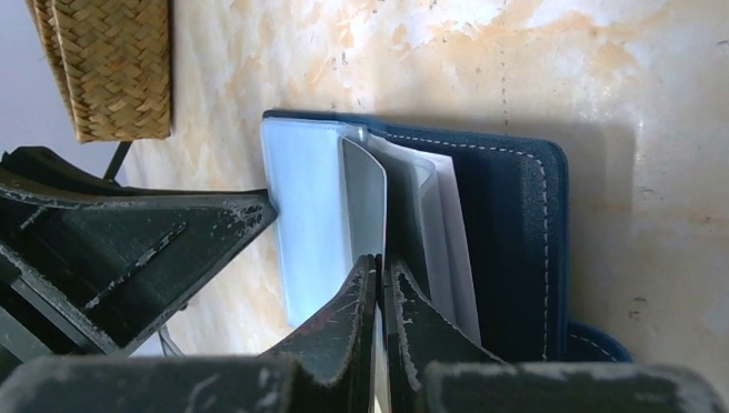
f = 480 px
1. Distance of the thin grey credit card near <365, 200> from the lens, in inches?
6.3 inches
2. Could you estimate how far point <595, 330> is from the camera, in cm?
10.5 centimeters
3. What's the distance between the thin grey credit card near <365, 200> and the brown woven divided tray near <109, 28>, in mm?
219 millimeters
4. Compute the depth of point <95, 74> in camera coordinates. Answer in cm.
30.2 centimeters
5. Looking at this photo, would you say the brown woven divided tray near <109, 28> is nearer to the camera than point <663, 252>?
no
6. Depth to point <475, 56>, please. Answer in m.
0.117 meters
